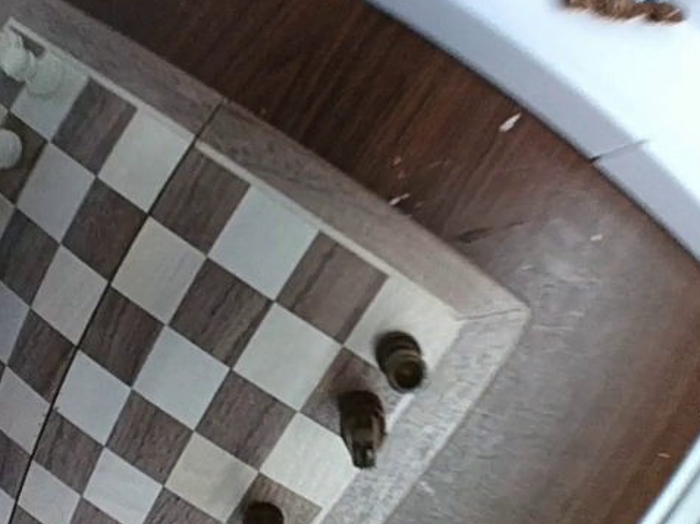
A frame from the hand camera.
What's the camera's distance to the point at [109, 184], in cm? Number only.

17.6

camera to the point at [207, 407] distance pls
(in cm) Number only.

17.9

How far off is the point at [50, 256] from whoever took this picture, in cm? Number only.

17.6

Can you tell how far the point at [314, 479] is from the camera, in cm? Number only.

18.0

Estimate the camera's range to the point at [408, 441]. (in cm) Number only.

18.0

